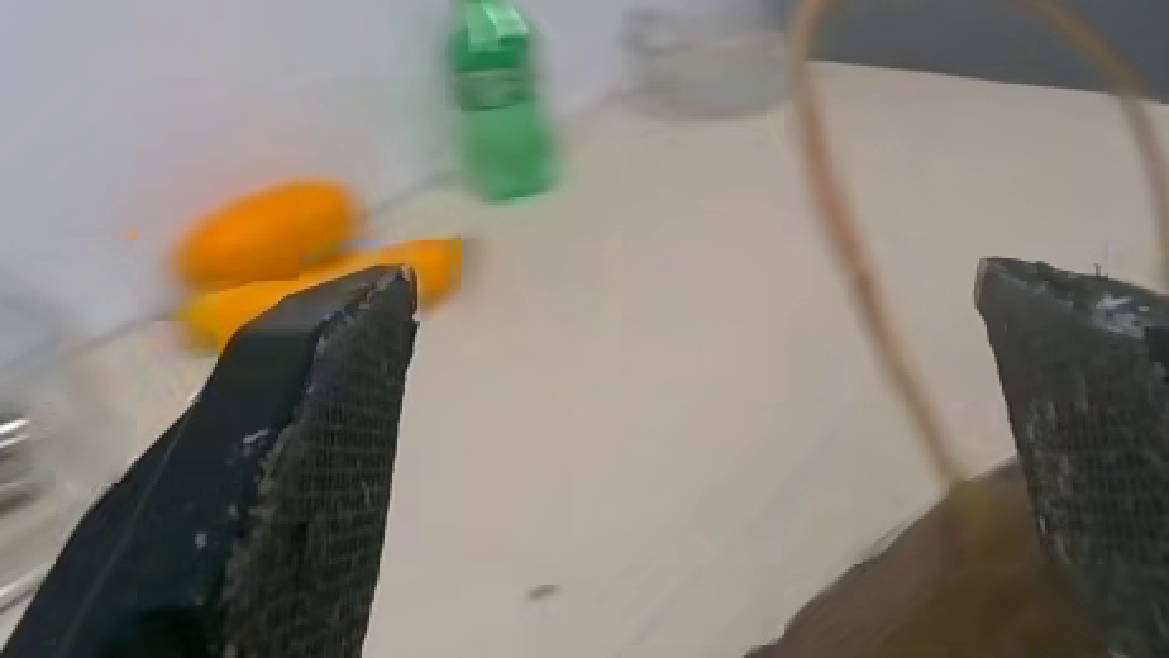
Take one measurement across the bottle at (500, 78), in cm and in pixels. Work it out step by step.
Real size ≈ 5.4 cm
Edge pixels: (453, 84), (534, 74)
Apparent size = √((534 - 453)² + (84 - 74)²) = 82 px
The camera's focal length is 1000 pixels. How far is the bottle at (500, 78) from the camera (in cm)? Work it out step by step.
Depth = focal length · real size / apparent size = 1000 · 5.4 / 82 = 65.9 cm
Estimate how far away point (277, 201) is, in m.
0.60
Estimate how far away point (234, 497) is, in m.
0.06
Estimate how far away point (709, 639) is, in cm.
32.3
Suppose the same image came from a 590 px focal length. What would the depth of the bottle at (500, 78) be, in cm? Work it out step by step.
Depth = focal length · real size / apparent size = 590 · 5.4 / 82 = 38.9 cm
